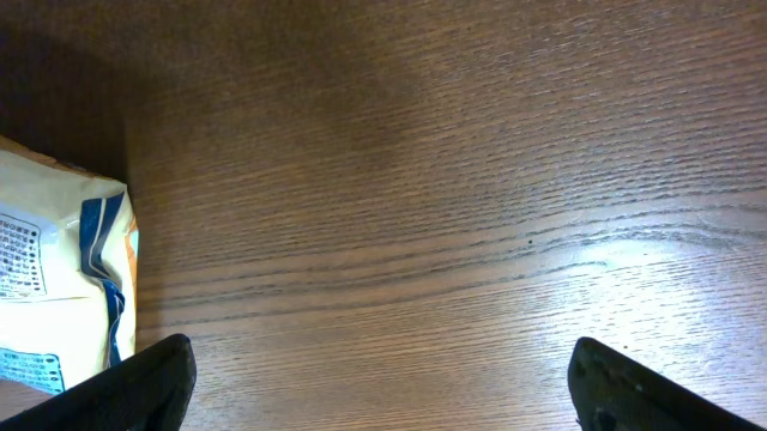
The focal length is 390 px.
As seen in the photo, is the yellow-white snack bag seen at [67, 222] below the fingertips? No.
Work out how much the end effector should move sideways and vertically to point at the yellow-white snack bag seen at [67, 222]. Left: 11.3 cm, up: 1.0 cm.
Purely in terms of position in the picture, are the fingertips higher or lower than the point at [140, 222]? Lower.
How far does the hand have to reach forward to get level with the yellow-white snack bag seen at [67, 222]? Approximately 5.3 cm.
